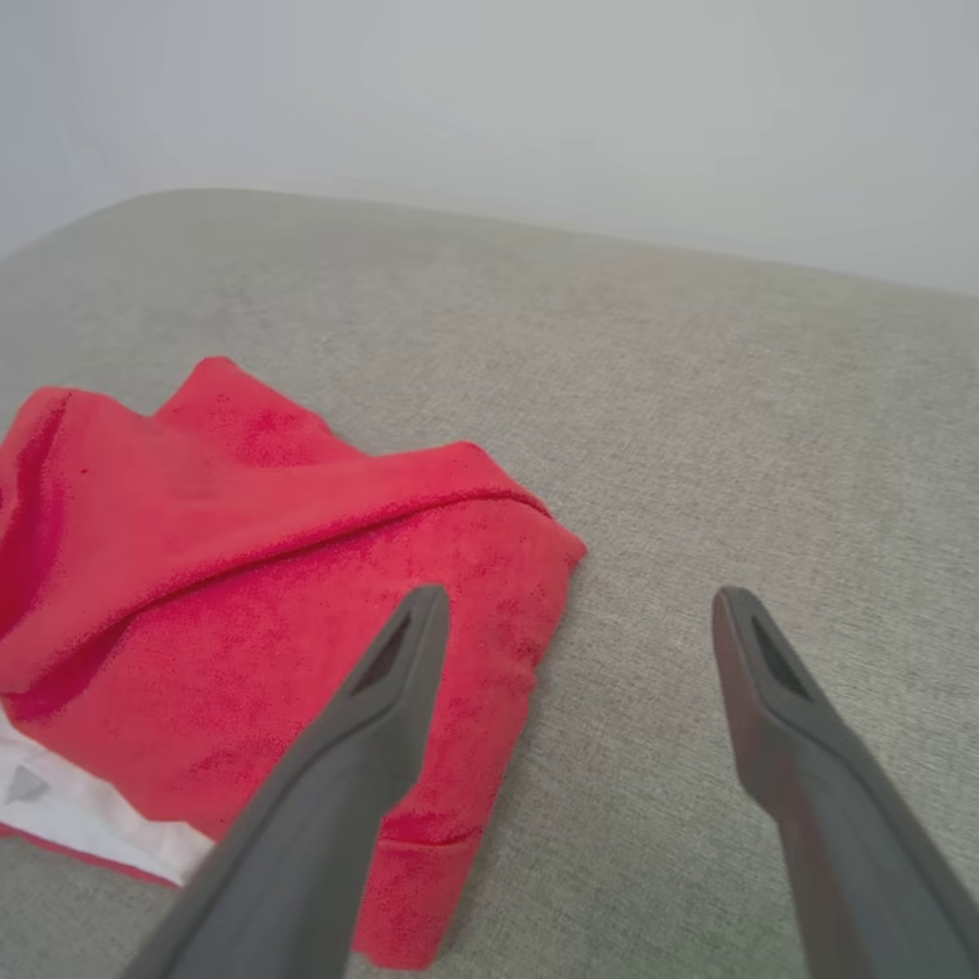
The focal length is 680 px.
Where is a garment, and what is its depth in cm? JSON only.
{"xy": [196, 555], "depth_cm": 17.8}
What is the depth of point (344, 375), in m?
0.322
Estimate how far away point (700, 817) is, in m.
0.178
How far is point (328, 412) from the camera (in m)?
0.302
